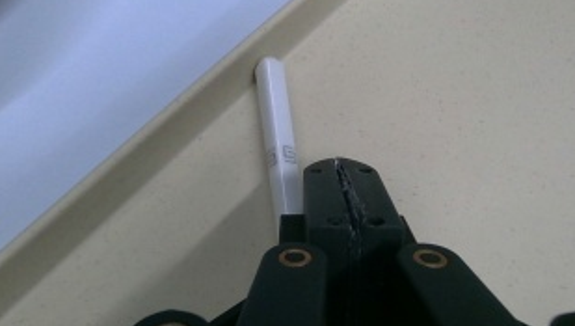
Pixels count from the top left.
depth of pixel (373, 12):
145 mm
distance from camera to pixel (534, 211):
125 mm
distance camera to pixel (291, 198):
99 mm
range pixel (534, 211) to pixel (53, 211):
140 mm
